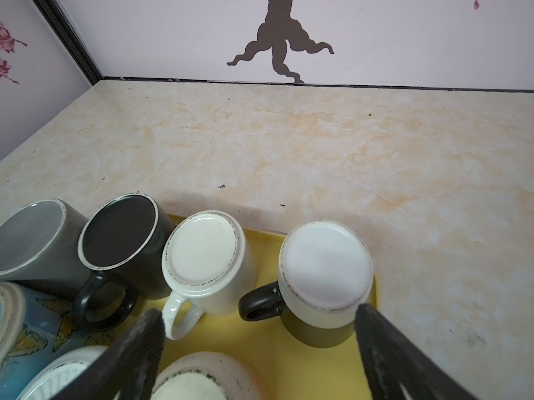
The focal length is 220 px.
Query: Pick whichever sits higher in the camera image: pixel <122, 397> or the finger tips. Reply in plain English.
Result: The finger tips are higher in the camera image.
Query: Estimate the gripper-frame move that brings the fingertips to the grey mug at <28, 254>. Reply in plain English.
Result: In the end effector's own frame, reaching the grey mug at <28, 254> takes a move of 19.9 cm to the left, 4.8 cm down and 9.1 cm forward.
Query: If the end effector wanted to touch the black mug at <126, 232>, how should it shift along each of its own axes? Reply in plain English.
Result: The fingertips will meet the black mug at <126, 232> after a gripper-frame move of 12.6 cm to the left, 4.5 cm down and 11.7 cm forward.
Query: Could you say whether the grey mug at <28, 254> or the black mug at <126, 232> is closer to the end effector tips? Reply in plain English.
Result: Of the grey mug at <28, 254> and the black mug at <126, 232>, the one with less distance to the fingertips is the black mug.
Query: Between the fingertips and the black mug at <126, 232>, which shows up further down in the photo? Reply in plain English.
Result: In the photo, the fingertips appear further down.
